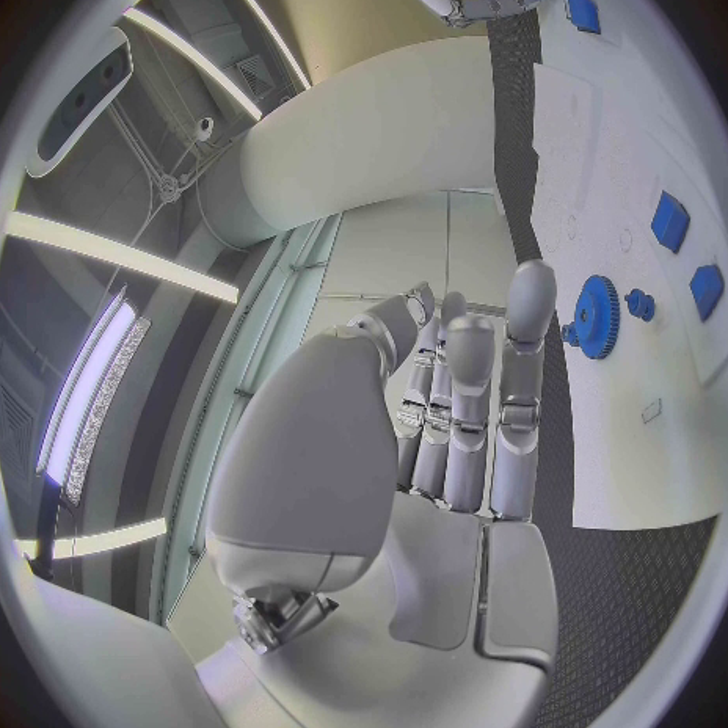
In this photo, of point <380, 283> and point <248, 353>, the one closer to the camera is point <380, 283>.
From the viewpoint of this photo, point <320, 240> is 2.08 meters away.
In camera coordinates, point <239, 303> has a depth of 1.47 meters.
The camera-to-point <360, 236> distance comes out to 1.59 meters.
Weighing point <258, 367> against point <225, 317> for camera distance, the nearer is point <225, 317>.
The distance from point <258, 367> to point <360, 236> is 1.23 meters.
